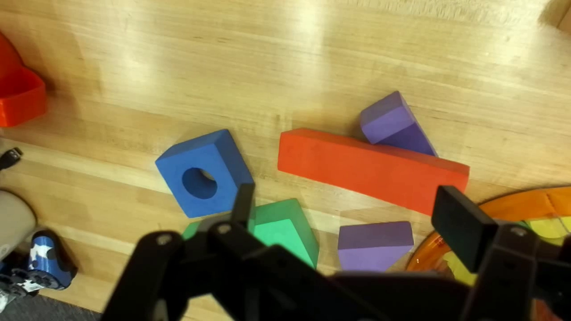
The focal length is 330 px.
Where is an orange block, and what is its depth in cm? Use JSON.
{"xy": [397, 175], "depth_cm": 25.1}
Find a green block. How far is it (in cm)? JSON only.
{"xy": [282, 228], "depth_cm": 33.7}
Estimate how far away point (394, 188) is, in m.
0.255
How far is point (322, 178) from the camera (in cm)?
28.3
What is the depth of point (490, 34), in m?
0.251
